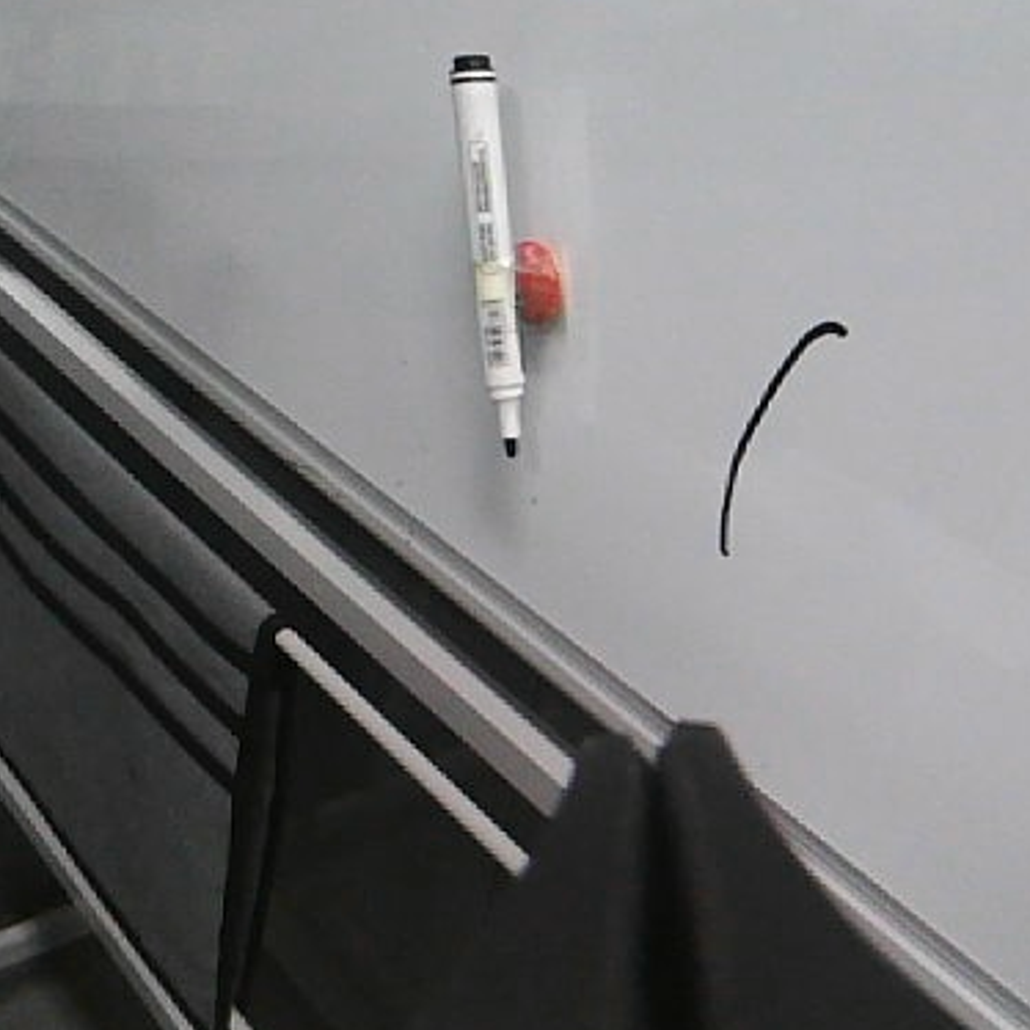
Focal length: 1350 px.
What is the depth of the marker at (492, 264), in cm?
44.7
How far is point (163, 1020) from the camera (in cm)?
80.5
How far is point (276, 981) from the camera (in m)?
0.721
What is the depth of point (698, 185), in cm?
41.2
